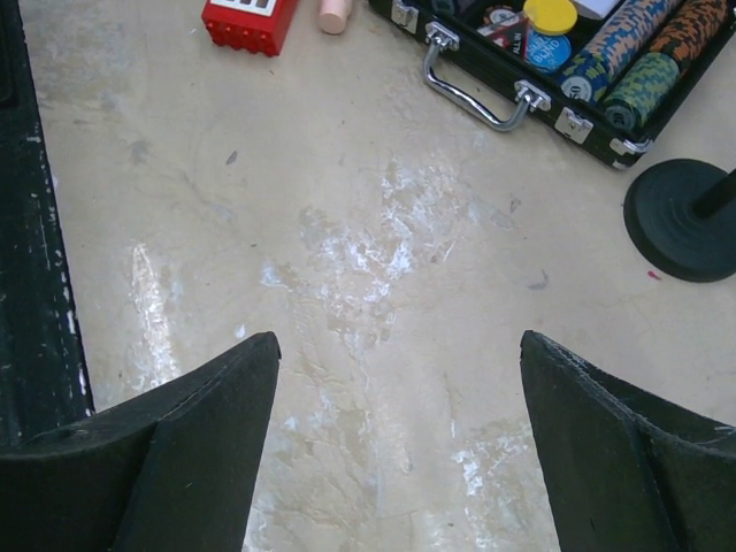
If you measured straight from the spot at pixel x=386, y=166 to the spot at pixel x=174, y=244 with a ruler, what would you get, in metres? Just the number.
0.18
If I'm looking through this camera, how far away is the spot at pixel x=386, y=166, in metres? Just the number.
0.42
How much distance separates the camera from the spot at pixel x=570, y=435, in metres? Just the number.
0.11
